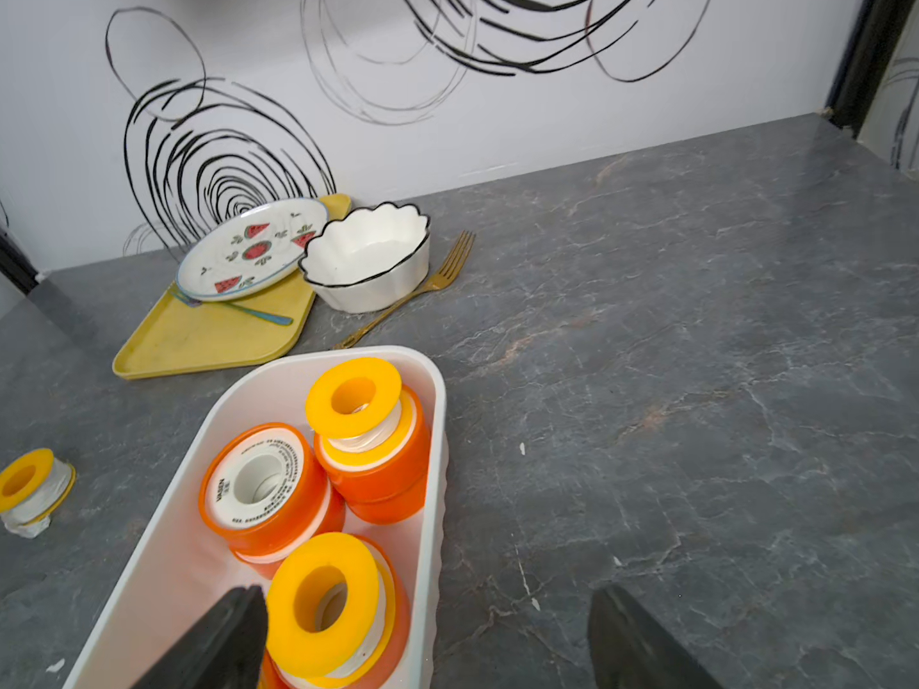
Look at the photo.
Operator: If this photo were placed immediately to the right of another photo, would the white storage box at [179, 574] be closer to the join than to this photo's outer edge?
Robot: yes
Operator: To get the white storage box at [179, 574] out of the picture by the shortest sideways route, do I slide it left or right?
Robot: left
